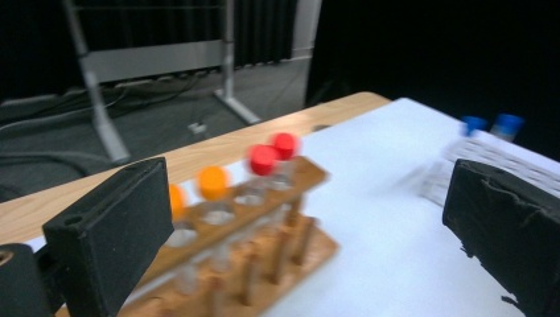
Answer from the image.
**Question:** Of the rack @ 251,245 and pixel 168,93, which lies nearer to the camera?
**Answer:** the rack @ 251,245

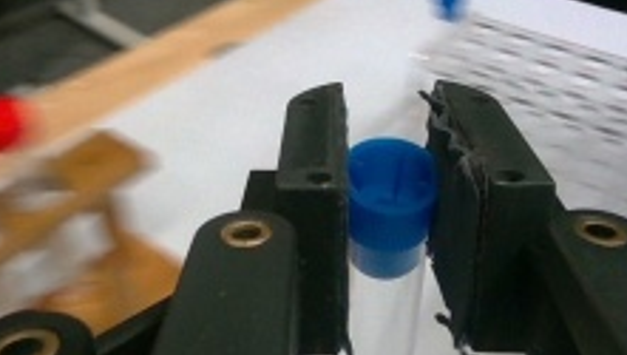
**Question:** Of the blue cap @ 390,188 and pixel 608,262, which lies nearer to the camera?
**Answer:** pixel 608,262

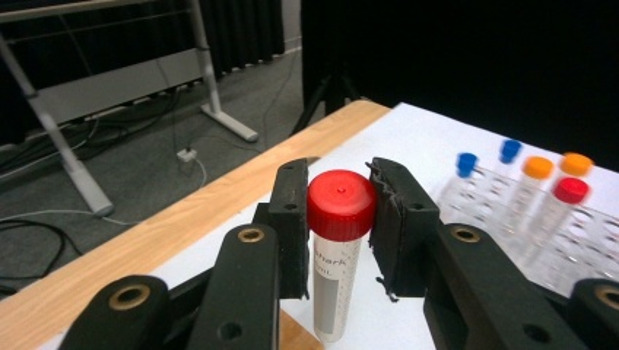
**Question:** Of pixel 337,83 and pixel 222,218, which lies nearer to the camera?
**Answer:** pixel 222,218

